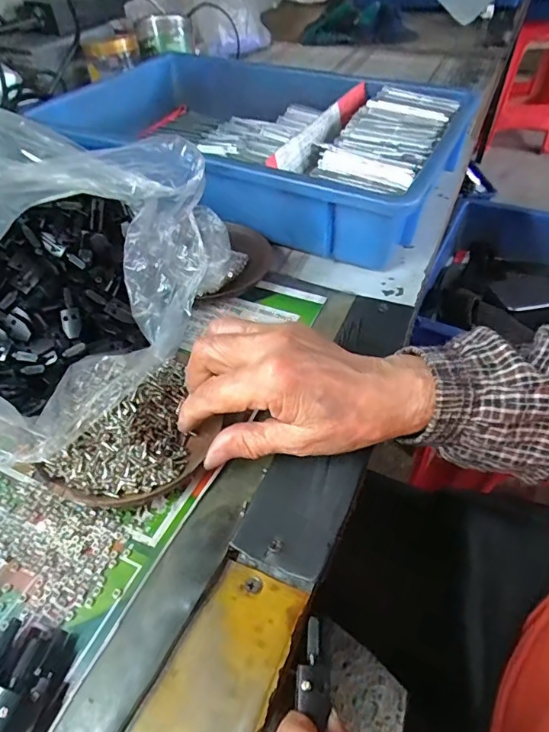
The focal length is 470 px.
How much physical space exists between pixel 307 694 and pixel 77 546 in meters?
0.14

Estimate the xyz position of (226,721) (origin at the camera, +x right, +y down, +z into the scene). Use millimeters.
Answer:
(-20, 148, 195)

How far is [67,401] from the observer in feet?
0.89

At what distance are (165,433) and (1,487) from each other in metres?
0.10

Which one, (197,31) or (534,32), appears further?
(534,32)

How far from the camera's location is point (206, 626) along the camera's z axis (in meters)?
0.22

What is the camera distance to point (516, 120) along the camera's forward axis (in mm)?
2053

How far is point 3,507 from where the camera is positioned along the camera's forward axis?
0.877 feet

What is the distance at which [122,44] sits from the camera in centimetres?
62.0

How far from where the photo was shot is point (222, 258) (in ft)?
1.21

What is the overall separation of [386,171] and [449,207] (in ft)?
0.38

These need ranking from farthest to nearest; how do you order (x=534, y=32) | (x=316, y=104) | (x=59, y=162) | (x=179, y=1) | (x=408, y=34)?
(x=534, y=32)
(x=408, y=34)
(x=179, y=1)
(x=316, y=104)
(x=59, y=162)

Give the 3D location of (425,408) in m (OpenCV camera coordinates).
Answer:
(0.082, 0.023, 0.253)

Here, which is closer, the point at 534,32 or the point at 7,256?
the point at 7,256

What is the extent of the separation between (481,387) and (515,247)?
45.9 cm

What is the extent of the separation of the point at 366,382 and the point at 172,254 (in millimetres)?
183

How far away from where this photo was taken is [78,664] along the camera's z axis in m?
0.21

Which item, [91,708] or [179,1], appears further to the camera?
[179,1]

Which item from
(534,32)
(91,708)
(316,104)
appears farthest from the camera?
(534,32)

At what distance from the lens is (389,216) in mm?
367

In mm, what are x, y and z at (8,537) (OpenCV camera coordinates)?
(-146, 94, 256)

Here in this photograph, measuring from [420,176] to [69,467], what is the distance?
37.9 cm

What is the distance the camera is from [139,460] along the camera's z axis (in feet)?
0.85
